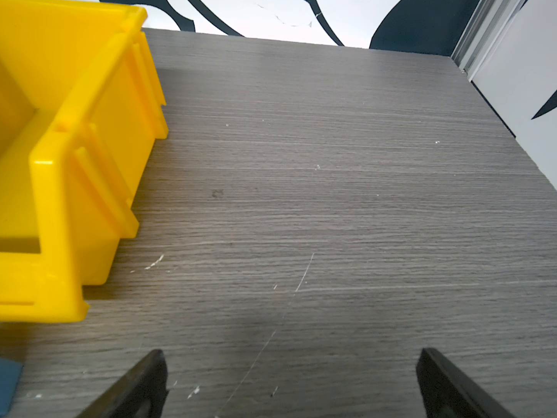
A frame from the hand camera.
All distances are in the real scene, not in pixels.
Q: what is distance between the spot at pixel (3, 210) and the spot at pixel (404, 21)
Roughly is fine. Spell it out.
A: five hundred three millimetres
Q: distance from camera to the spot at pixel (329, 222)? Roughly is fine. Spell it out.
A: one hundred ninety-two millimetres
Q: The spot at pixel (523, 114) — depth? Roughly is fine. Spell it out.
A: three hundred twenty-nine millimetres
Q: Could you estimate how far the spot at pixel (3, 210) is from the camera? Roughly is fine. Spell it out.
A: one hundred seventy-eight millimetres
